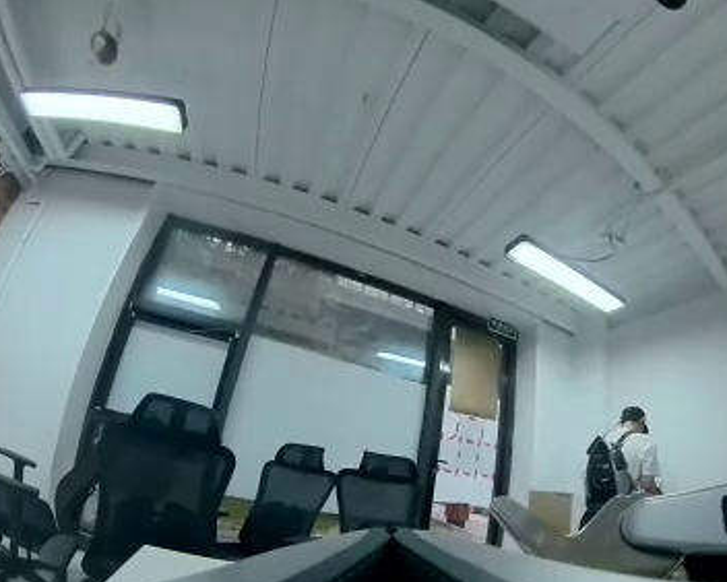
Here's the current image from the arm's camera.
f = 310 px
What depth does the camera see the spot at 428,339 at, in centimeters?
It's roughly 289.6 cm from the lens.
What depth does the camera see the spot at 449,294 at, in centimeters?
It's roughly 297.7 cm from the lens.
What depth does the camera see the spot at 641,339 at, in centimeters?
It's roughly 246.2 cm from the lens.
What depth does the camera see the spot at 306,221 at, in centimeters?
It's roughly 253.5 cm from the lens.
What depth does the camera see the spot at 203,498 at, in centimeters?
It's roughly 93.3 cm from the lens.
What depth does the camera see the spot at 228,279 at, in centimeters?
It's roughly 256.2 cm from the lens.
